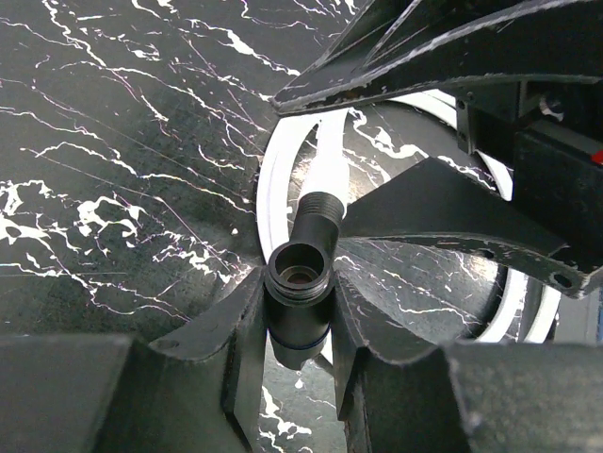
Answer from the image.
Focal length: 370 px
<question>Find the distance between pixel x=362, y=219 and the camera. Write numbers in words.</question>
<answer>eight inches</answer>
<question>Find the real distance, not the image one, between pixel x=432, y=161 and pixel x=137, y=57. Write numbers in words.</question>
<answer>ten inches</answer>
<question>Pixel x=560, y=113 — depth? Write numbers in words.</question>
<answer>six inches</answer>
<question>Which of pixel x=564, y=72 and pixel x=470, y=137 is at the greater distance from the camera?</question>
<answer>pixel x=470, y=137</answer>
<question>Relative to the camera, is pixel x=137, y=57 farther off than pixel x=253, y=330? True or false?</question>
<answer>true</answer>
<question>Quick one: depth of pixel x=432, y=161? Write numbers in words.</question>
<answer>eight inches</answer>
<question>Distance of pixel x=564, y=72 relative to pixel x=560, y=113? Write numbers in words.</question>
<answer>two inches</answer>
